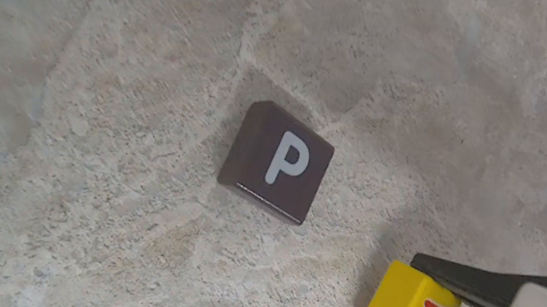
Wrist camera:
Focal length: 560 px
Prompt: I'd like the distance from the camera to the block near column 278, row 158.
Response: Somewhere near 7.2in.

Prompt: Does a 2in opening suffice to grasp the block near column 278, row 158 across its width? (yes/no)
Response: yes

